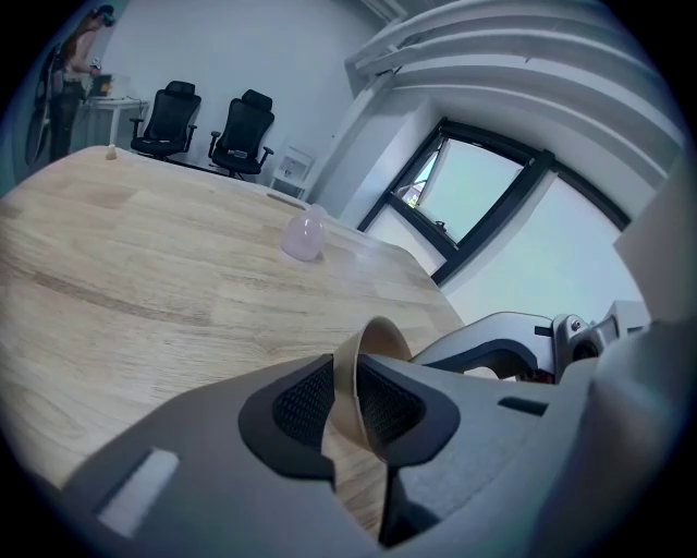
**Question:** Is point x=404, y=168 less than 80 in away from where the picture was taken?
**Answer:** Yes

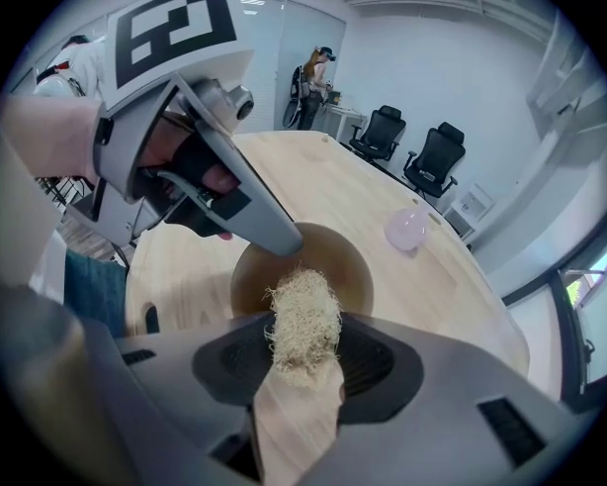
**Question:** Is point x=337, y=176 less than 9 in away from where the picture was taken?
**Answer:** No

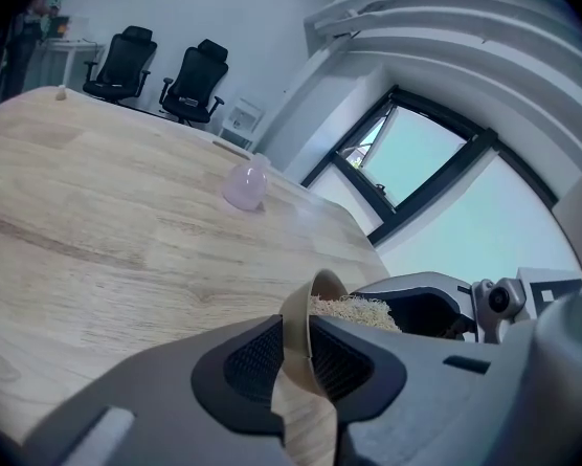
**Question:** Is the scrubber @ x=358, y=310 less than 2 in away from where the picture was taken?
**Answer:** No

